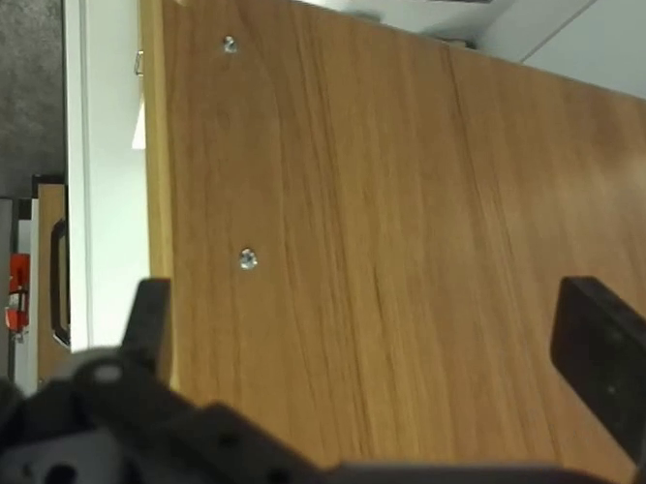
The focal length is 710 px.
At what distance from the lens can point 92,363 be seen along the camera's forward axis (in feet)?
0.371

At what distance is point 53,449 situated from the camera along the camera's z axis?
10.9 cm

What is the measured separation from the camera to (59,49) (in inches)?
115.32

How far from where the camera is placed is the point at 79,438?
11.0 centimetres

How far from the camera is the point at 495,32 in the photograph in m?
1.372

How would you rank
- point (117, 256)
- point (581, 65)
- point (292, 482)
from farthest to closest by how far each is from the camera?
point (117, 256) > point (581, 65) > point (292, 482)

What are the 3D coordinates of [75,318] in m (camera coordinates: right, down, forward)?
(-0.595, 0.187, 1.652)

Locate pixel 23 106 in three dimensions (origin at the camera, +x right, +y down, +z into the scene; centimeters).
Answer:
(-150.1, -68.0, 338.3)

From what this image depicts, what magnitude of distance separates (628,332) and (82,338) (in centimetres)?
164.2

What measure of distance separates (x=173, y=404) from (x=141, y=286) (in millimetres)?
44

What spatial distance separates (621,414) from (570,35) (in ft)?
3.809

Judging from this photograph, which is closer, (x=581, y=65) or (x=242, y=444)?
(x=242, y=444)

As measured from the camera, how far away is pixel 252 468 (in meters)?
0.088

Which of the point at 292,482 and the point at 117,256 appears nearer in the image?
the point at 292,482

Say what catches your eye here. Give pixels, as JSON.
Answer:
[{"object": "wooden cabinet door", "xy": [362, 154]}]

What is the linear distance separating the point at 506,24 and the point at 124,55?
3.411ft

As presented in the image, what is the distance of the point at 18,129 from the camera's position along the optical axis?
361.7 cm

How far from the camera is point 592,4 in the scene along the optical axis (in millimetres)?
1145
